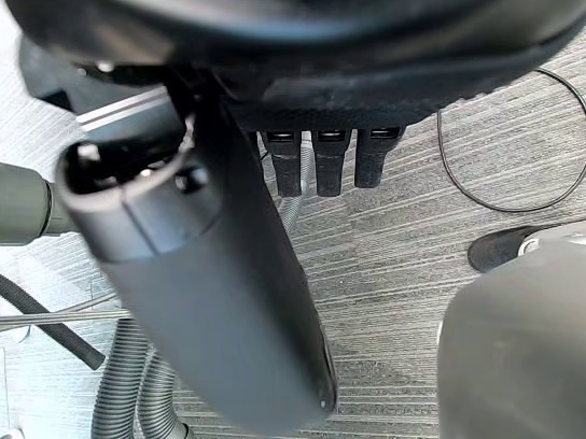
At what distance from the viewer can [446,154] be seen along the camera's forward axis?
0.55 metres

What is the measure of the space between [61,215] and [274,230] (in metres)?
0.35

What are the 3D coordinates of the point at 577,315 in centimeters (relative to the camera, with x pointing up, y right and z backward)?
(-5.1, 14.9, -16.4)

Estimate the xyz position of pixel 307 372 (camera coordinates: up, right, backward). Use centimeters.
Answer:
(-3.3, 0.3, -7.0)

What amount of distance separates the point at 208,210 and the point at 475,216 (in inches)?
22.62

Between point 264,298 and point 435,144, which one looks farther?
point 435,144

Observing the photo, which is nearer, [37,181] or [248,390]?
[248,390]

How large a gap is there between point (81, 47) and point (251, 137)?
64 millimetres

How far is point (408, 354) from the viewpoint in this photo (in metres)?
0.57

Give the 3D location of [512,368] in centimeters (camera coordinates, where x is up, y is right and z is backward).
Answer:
(-7.8, 11.5, -16.5)

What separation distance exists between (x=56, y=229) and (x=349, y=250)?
461 mm

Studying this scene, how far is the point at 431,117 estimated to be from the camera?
0.57 m

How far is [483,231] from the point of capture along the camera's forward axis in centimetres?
52.1

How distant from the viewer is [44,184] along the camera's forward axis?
0.32 m

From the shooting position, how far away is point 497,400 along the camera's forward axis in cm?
16.2

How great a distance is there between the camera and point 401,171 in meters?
0.59

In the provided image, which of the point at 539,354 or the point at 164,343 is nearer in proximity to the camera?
the point at 164,343

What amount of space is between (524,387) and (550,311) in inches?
1.82

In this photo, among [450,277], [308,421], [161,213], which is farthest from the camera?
[450,277]

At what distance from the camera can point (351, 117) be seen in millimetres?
98

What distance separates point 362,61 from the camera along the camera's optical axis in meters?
0.05

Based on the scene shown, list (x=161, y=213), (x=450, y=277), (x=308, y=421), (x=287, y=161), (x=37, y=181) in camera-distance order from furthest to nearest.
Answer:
(x=450, y=277) → (x=37, y=181) → (x=287, y=161) → (x=308, y=421) → (x=161, y=213)

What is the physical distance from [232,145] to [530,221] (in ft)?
1.90
